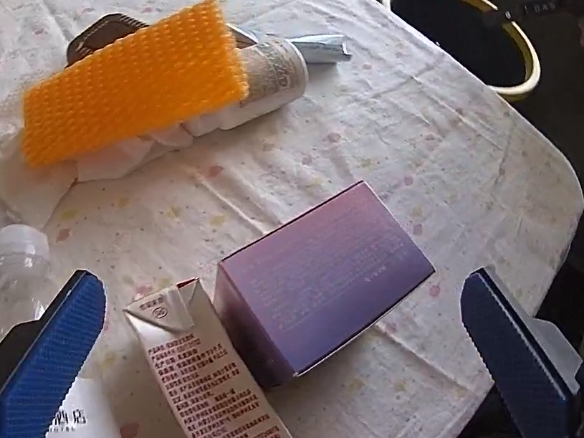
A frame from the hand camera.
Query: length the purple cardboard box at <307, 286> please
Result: 8.7 cm
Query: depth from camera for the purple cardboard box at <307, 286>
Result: 16.4 cm
